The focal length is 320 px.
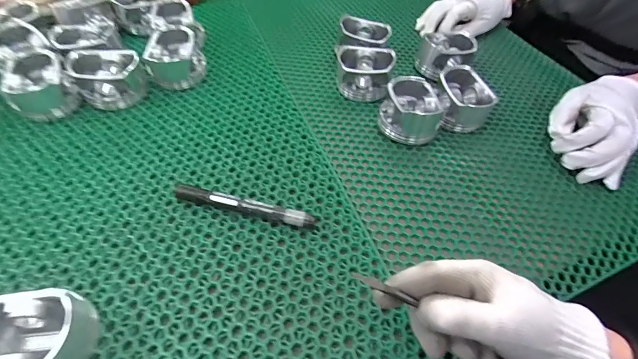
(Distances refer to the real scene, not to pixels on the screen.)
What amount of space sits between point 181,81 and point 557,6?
2.165ft

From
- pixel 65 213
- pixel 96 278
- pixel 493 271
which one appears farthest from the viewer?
pixel 65 213

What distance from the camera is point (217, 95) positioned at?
437 millimetres

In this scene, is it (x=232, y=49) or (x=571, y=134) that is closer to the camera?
(x=571, y=134)

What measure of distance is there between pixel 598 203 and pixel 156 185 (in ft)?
1.617

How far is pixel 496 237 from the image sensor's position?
0.334m

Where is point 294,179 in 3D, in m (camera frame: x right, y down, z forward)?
(-0.027, 0.000, 0.361)

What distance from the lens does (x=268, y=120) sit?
0.415 m

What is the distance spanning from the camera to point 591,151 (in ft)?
1.180

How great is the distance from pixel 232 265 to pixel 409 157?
0.770 feet

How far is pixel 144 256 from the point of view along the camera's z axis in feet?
0.986

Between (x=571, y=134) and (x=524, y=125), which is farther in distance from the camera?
(x=524, y=125)

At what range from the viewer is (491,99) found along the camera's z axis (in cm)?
39.5

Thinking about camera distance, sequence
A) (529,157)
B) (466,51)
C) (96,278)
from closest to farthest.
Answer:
1. (96,278)
2. (529,157)
3. (466,51)

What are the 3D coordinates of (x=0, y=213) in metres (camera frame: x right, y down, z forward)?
(-0.314, 0.034, 0.318)

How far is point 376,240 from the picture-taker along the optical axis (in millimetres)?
324

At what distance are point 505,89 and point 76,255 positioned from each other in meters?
0.567

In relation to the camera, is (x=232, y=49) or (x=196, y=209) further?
(x=232, y=49)

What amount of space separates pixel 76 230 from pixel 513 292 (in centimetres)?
38.0

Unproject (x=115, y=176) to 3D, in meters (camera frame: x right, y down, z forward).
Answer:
(-0.222, -0.003, 0.352)

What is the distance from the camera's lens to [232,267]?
299 millimetres

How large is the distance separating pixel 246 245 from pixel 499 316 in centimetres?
21.5

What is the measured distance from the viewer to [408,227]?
336 millimetres
